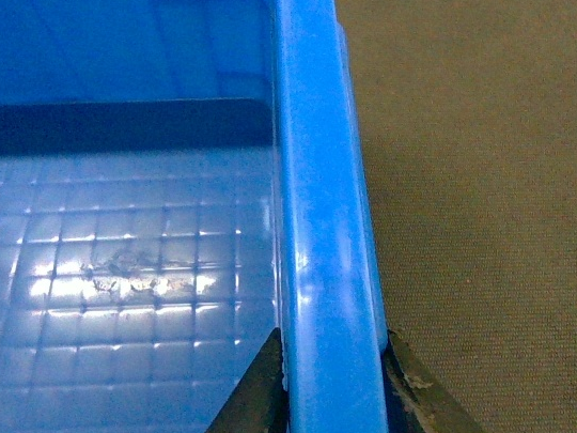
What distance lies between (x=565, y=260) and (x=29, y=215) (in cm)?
33.2

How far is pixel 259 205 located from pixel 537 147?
0.678ft

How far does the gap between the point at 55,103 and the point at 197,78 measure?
105 mm

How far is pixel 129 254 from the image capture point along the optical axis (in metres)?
0.249

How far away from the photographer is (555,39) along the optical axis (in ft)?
1.220

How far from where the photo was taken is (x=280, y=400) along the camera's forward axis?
7.0 cm

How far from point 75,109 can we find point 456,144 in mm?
268

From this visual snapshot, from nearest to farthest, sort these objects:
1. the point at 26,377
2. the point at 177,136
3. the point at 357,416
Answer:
1. the point at 357,416
2. the point at 26,377
3. the point at 177,136

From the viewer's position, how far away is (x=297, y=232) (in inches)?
3.15

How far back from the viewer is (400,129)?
318 mm

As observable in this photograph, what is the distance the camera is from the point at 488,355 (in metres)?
0.232

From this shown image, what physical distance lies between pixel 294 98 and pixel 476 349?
0.657 ft

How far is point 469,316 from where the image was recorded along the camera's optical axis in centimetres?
24.3

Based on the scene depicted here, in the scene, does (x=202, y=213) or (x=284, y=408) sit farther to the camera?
(x=202, y=213)

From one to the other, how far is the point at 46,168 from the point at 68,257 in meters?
0.069

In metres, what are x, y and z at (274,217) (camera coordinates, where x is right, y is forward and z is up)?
(-0.008, 0.252, -0.001)

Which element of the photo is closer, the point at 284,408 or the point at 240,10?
the point at 284,408

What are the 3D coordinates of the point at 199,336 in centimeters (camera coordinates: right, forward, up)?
(-4.8, 22.7, -6.5)

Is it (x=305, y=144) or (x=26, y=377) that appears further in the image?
(x=26, y=377)

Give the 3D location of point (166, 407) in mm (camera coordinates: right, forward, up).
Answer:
(-62, 211, -97)

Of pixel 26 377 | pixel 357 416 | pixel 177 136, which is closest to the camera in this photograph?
pixel 357 416

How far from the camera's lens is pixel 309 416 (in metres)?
0.069

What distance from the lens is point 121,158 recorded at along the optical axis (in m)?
0.281
